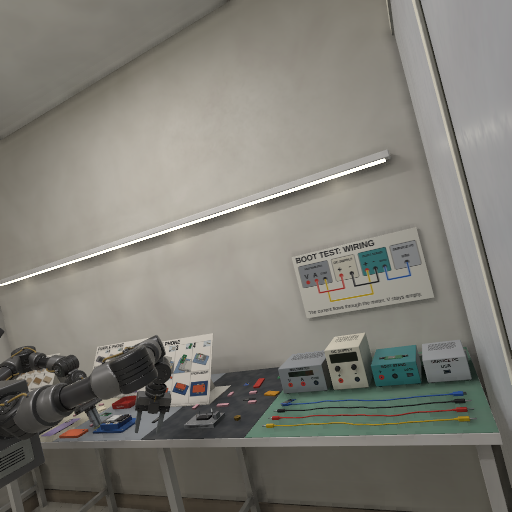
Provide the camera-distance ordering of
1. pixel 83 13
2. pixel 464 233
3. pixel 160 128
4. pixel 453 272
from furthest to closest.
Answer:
pixel 160 128 → pixel 83 13 → pixel 453 272 → pixel 464 233

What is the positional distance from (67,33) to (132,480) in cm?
254.9

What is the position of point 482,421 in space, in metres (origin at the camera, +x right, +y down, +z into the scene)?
(0.576, 0.421, 0.923)

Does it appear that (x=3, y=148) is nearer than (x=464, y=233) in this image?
No

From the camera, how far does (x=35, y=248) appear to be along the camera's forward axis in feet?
8.20

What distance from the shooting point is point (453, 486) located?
5.050 feet

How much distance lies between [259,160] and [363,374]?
3.526 ft

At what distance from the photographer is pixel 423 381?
48.77 inches

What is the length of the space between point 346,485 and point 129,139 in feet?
7.02

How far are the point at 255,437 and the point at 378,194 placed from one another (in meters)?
1.07

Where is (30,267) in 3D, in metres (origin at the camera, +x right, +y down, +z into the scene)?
(-1.575, 0.080, 2.537)

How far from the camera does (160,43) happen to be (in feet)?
6.40

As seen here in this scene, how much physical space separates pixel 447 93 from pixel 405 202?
3.263ft

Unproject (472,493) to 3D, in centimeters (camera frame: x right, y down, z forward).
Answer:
(90.1, 98.8, 151.2)

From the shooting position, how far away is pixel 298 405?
1.29 m

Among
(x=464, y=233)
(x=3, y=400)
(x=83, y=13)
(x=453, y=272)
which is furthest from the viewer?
(x=83, y=13)

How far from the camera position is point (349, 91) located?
157.8 centimetres

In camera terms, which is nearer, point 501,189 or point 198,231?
point 501,189

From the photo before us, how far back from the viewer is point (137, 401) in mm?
1185

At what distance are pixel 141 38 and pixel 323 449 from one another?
226.5 cm

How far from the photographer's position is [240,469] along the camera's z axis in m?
1.97

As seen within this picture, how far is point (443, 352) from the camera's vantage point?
1229mm

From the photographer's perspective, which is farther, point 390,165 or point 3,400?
point 390,165
